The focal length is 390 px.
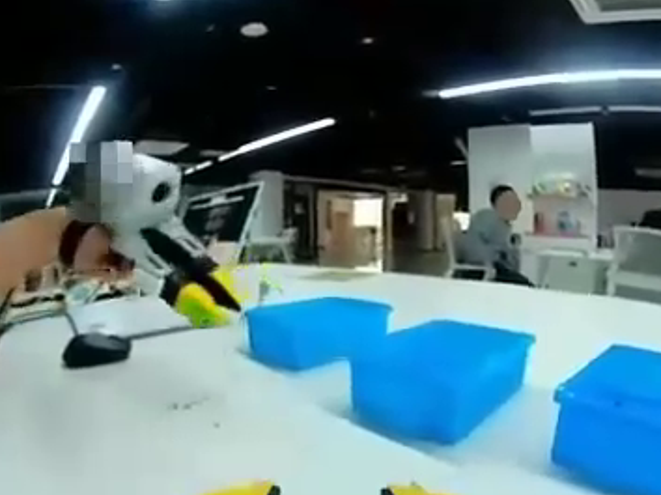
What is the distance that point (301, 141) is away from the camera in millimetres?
4837

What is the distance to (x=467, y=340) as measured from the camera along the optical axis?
0.403m

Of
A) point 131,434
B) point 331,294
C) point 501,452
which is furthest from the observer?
point 331,294

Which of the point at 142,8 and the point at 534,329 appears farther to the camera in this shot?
the point at 142,8

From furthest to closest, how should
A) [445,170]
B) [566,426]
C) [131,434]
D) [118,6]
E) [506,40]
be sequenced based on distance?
[445,170]
[506,40]
[118,6]
[131,434]
[566,426]

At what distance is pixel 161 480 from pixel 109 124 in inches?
208.16

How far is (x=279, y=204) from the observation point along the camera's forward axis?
482.2 centimetres

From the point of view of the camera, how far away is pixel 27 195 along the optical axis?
4.446 metres

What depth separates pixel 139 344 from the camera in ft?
1.704

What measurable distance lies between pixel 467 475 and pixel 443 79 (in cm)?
416.9

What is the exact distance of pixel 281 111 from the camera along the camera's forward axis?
467.1 cm

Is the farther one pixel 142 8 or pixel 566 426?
pixel 142 8

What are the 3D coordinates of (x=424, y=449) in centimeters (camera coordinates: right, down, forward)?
(7.0, 14.5, 25.3)

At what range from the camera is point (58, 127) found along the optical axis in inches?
159.46

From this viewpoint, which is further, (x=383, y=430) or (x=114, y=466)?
(x=383, y=430)

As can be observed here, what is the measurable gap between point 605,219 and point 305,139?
12.939 feet

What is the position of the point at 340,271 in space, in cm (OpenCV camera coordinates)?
(3.7, 8.6, 140.0)

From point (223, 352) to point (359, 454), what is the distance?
29.2cm

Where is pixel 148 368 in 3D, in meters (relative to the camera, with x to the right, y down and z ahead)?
(-0.222, 0.141, 0.425)

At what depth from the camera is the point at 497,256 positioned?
8.365ft

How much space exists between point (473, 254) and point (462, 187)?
7.747 ft

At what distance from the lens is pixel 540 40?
2.637 m

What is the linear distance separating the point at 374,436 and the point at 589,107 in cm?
521.4
